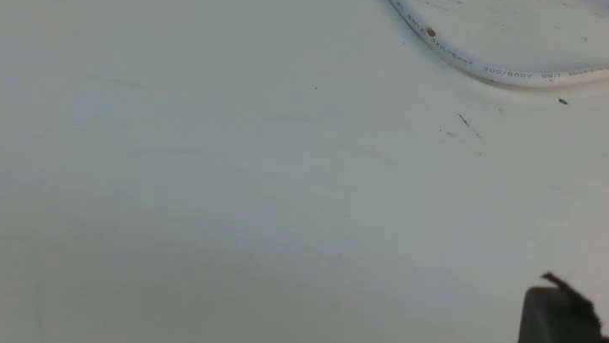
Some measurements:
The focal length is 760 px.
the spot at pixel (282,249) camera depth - 23.1 centimeters
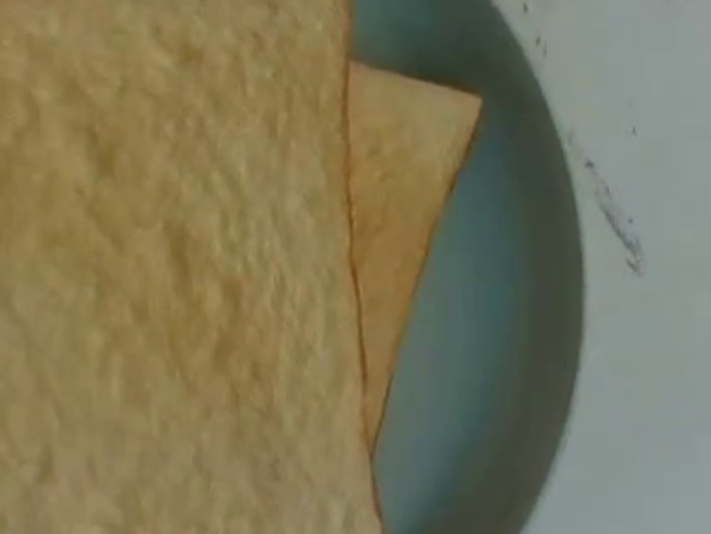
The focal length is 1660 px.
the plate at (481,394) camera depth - 30.8 centimeters
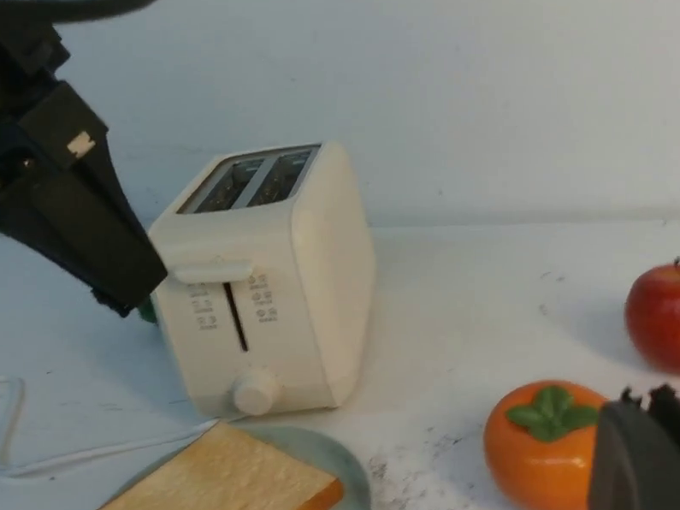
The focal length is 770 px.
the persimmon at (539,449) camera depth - 43.6 centimeters
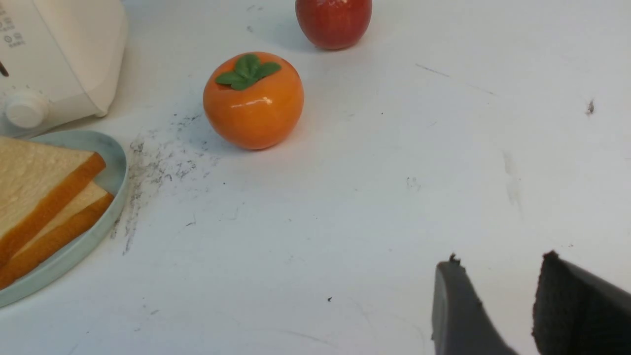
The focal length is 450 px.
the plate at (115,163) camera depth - 39.2 centimeters
